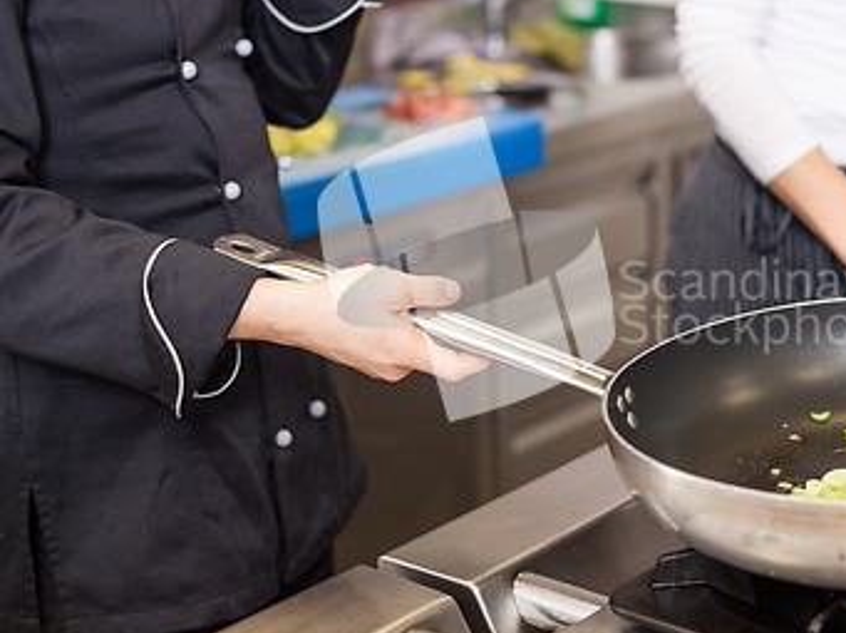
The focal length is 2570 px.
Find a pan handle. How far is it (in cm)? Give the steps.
Location: (432, 318)
Edge pixels: (219, 239), (606, 383)
Size in pixels = sqrt((606 - 219)^2 + (383 - 239)^2) = 413 px
True size ≈ 23.1 cm
Distance = focal length * true size / size in pixels = 2570 * 23.1 / 413 = 143.7 cm
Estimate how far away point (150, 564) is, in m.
1.731
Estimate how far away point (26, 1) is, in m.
1.645
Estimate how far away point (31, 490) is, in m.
1.716
